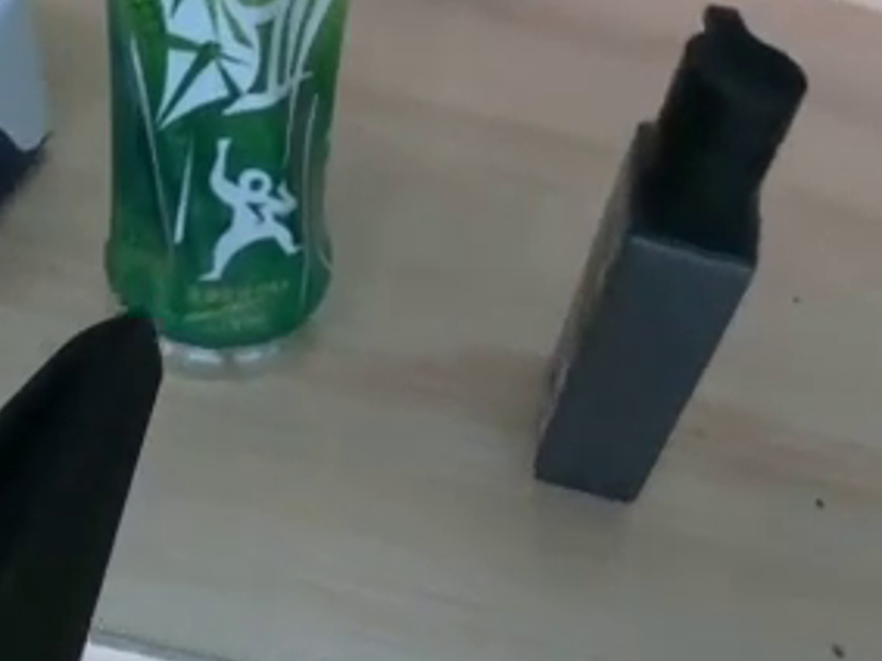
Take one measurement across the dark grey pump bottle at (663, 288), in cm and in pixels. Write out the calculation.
True span ≈ 14.5 cm
Endpoints: (592, 495), (752, 32)
Apparent span = sqrt((752 - 592)^2 + (495 - 32)^2) = 490 px
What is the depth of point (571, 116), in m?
0.474
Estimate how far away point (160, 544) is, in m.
0.289
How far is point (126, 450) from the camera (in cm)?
11.0
